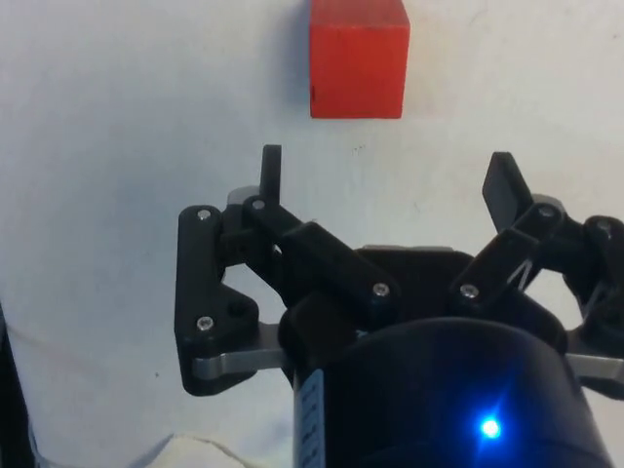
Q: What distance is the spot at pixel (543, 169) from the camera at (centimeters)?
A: The spot at pixel (543, 169) sits about 39.4 cm away.
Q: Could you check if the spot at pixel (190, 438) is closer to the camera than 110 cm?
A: Yes
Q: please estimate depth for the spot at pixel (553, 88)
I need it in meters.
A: Depth: 0.359 m.
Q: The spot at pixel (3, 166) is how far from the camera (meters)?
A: 0.398 m or so.
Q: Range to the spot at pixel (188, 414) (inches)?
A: Maybe 22.2 in.
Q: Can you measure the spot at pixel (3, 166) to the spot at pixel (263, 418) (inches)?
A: Straight line: 12.5 in.
